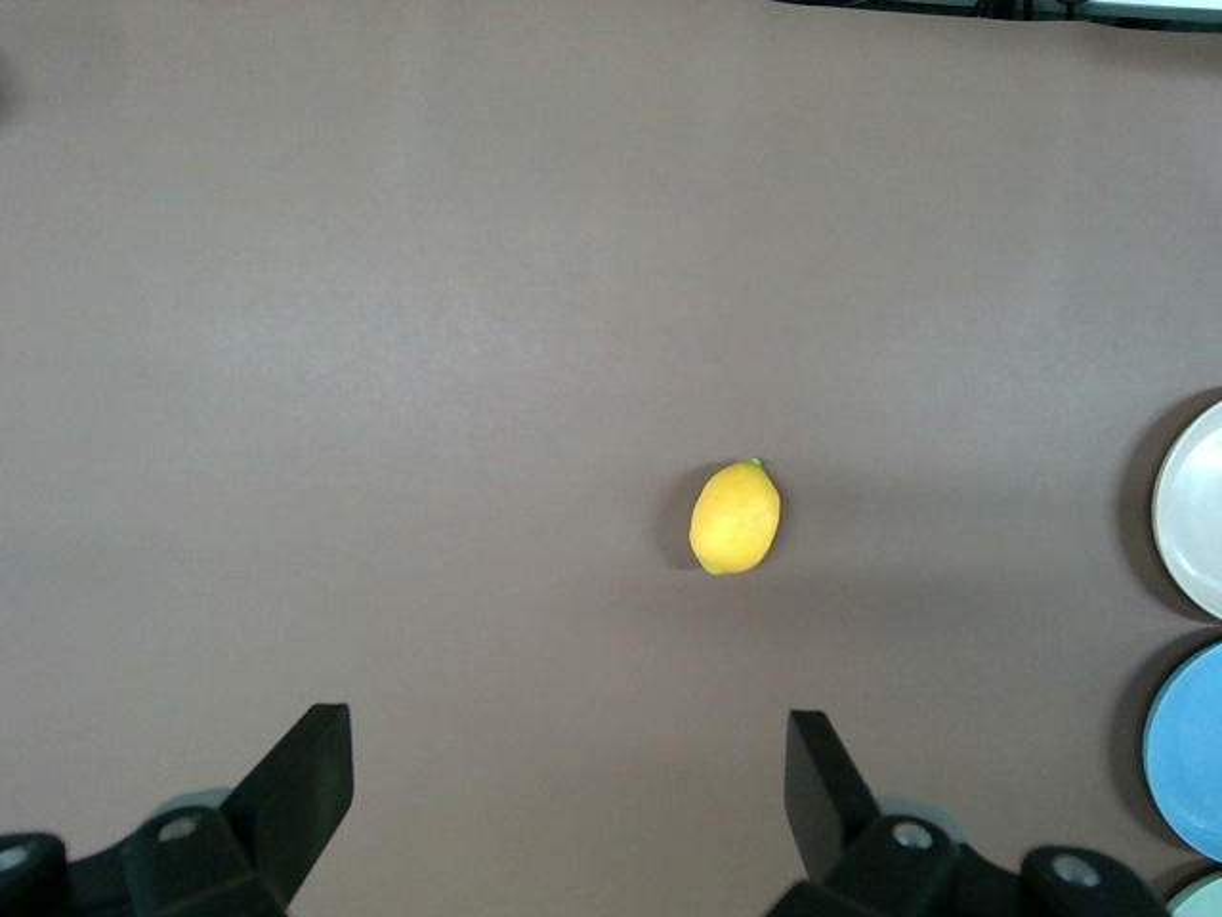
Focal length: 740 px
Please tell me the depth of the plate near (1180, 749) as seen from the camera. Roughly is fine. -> 0.62 m
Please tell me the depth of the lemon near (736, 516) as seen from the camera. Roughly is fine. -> 0.54 m
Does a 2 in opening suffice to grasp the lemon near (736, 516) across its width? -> no
